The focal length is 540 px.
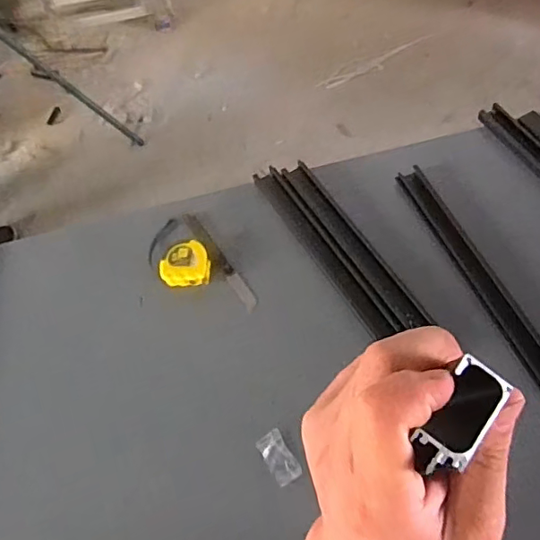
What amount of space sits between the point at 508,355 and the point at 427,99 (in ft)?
3.94

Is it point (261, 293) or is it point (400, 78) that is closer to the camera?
point (261, 293)

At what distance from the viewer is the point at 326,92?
1746mm

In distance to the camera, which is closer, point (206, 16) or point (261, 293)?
point (261, 293)

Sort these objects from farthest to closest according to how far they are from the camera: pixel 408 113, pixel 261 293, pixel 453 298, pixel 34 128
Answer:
pixel 34 128, pixel 408 113, pixel 261 293, pixel 453 298

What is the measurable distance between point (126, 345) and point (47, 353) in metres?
0.10

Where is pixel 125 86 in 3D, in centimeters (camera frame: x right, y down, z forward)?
(-45.5, -60.4, 186.0)

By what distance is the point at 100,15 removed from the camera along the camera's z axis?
6.237ft

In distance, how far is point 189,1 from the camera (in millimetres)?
1899

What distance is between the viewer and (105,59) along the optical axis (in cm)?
190.4

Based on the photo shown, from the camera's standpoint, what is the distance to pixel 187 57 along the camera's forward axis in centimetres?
187.7

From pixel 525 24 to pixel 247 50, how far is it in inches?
37.71

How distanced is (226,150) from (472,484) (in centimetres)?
163.0

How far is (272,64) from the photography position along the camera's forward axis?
193.0 centimetres

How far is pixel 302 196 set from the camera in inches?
32.09

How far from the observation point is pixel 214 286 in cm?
79.2

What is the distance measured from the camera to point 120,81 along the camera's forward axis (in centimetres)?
187.1

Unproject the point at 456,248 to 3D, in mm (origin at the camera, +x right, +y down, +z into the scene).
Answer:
(261, -31, 721)

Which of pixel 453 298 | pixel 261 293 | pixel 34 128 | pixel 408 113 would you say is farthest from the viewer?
pixel 34 128

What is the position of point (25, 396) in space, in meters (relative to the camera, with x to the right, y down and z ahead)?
(-0.303, 0.159, 0.751)

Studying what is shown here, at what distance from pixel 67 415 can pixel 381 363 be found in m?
0.63

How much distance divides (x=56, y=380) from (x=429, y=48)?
1.55 meters

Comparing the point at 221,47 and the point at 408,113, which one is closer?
the point at 408,113
